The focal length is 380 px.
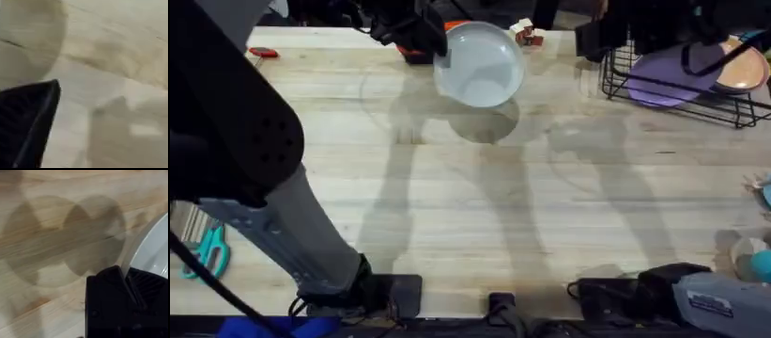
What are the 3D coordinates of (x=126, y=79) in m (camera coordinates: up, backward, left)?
(0.005, -0.444, -0.050)

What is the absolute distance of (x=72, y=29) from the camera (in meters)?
0.456

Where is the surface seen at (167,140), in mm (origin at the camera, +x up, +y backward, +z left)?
(-64, -433, -95)

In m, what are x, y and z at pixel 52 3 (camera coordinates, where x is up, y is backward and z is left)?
(0.096, -0.461, 0.037)

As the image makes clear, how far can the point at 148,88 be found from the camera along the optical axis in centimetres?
44.1

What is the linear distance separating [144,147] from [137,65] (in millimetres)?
94

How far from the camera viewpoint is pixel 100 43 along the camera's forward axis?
1.479 ft

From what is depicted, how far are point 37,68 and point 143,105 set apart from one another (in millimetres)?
129

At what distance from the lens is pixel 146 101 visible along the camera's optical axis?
1.441 feet

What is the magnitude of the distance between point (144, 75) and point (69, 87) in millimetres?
87

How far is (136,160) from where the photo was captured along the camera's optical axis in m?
0.434

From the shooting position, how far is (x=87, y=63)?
44.9 centimetres

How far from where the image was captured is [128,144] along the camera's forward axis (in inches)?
17.17

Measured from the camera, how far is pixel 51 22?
458mm

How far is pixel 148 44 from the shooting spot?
0.446 metres
